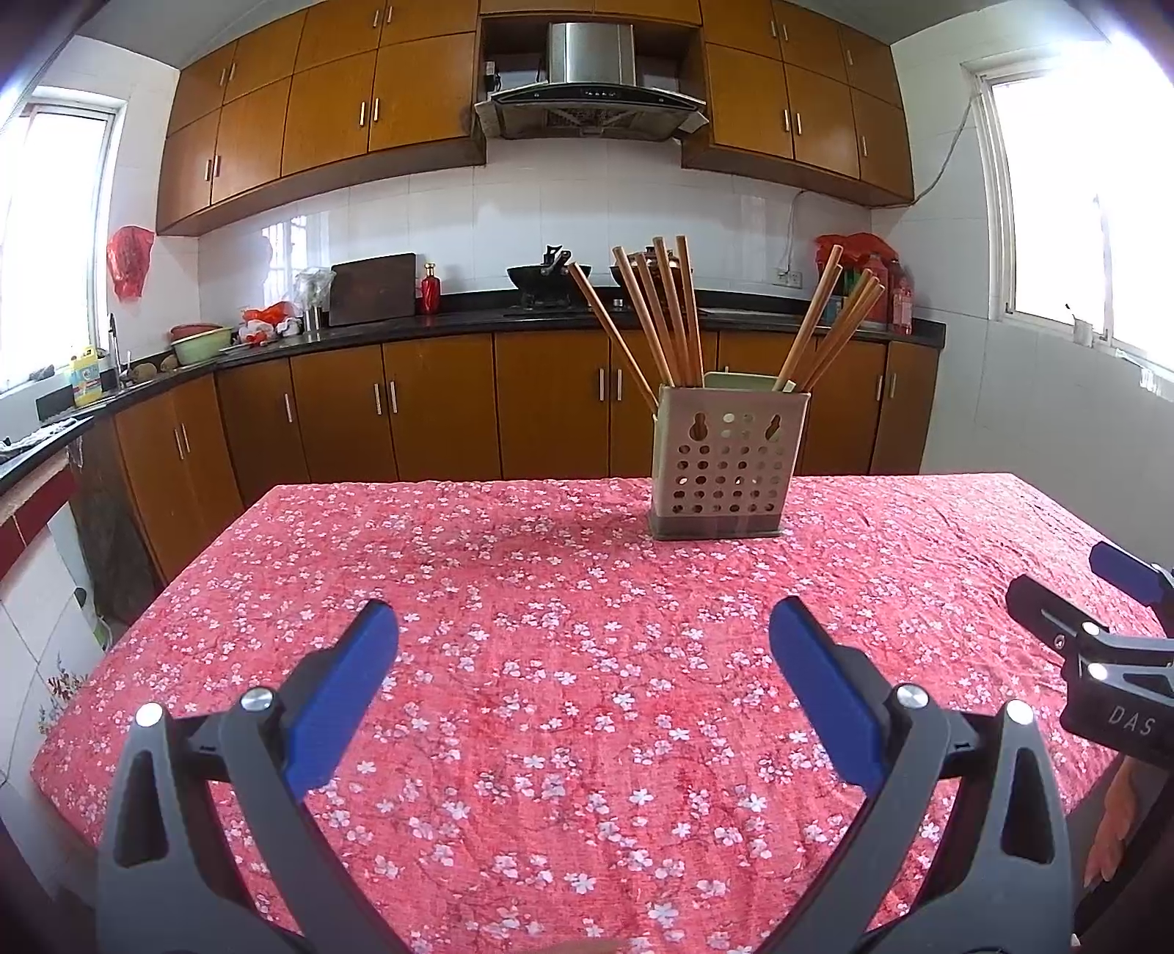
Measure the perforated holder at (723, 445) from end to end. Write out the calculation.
Real size ≈ 15.5 cm
Endpoints: (724, 537), (734, 374)
Size in pixels = √((734 - 724)² + (537 - 374)²) = 163 px
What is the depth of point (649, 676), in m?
0.258
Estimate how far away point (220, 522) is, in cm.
133.2
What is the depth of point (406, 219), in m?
1.666
